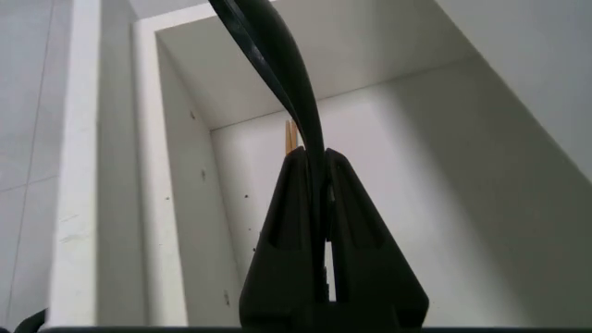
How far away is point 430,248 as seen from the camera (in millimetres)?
253

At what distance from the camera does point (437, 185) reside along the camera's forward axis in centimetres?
27.7

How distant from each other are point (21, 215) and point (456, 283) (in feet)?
3.111

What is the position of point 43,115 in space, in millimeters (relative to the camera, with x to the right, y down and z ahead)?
(-733, -159, 877)

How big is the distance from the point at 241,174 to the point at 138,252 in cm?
17.2

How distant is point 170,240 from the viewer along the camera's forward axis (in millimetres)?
153

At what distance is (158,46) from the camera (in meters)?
0.221

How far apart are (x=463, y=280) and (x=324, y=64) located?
0.733ft

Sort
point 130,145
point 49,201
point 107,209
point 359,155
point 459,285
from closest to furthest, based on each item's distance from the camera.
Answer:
point 107,209, point 130,145, point 459,285, point 359,155, point 49,201

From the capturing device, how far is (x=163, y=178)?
0.169m

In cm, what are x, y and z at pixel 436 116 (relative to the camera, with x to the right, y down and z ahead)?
(14.9, -5.5, 30.9)

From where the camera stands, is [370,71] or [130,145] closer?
[130,145]

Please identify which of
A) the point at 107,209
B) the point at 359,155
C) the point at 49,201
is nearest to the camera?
the point at 107,209

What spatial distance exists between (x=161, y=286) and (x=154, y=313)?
0.038 feet

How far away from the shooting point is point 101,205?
0.126 m

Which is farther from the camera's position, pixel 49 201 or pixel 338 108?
pixel 49 201

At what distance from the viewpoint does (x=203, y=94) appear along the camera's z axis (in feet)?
0.928

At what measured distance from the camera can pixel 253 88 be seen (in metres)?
0.291

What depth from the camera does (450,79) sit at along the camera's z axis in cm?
32.6

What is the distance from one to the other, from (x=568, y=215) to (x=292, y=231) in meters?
0.289

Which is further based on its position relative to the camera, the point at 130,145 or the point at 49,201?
the point at 49,201

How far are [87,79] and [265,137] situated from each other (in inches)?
7.26

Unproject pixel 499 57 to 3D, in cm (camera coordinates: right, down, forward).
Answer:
(8.5, -4.5, 12.0)
